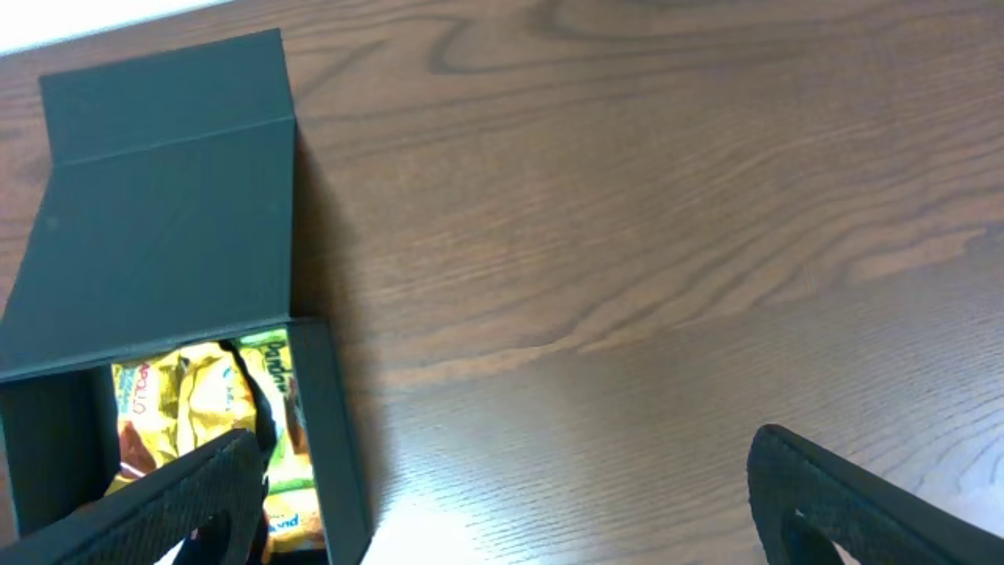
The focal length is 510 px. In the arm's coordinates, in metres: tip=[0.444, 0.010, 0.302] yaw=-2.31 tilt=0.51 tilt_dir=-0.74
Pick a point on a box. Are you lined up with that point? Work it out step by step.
Box: at (154, 267)
Going straight down, the gripper lands at: (499, 357)
Offset right in the image ≈ -0.242 m
Offset up in the image ≈ 0.065 m
Image right, in the arm's axes = (cos(yaw), sin(yaw)) = (cos(-2.31), sin(-2.31)) = (-0.674, -0.739)
Image up, in the arm's axes = (-sin(yaw), cos(yaw)) = (0.739, -0.674)
Move = offset right × image right + offset up × image up = -0.242 × (-0.674, -0.739) + 0.065 × (0.739, -0.674) = (0.211, 0.135) m
New position = tip + move = (0.444, 0.010) + (0.211, 0.135) = (0.655, 0.145) m
Distance to move = √(0.211² + 0.135²) = 0.250 m
Lined up (within 0.02 m)? 0.250 ≥ 0.02, so no
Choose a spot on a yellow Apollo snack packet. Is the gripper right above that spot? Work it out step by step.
Yellow Apollo snack packet: at (148, 379)
Going straight down, the gripper lands at: (499, 357)
Offset right in the image ≈ -0.258 m
Offset up in the image ≈ -0.015 m
Image right, in the arm's axes = (cos(yaw), sin(yaw)) = (cos(-2.31), sin(-2.31)) = (-0.674, -0.739)
Image up, in the arm's axes = (-sin(yaw), cos(yaw)) = (0.739, -0.674)
Move = offset right × image right + offset up × image up = -0.258 × (-0.674, -0.739) + (-0.015) × (0.739, -0.674) = (0.163, 0.201) m
New position = tip + move = (0.444, 0.010) + (0.163, 0.201) = (0.607, 0.211) m
Distance to move = √(0.163² + 0.201²) = 0.259 m
Lined up (within 0.02 m)? 0.259 ≥ 0.02, so no
